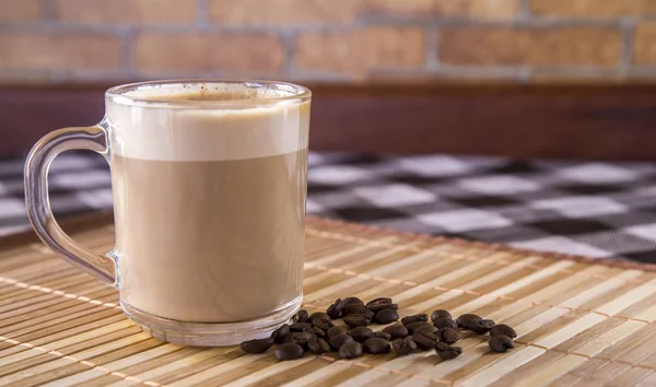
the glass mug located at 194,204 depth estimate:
512 millimetres
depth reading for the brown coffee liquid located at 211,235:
515 millimetres
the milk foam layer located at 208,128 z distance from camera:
505 millimetres
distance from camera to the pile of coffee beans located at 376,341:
514 millimetres
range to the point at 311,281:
607 millimetres
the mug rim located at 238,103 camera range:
504 millimetres
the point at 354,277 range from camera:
614 millimetres
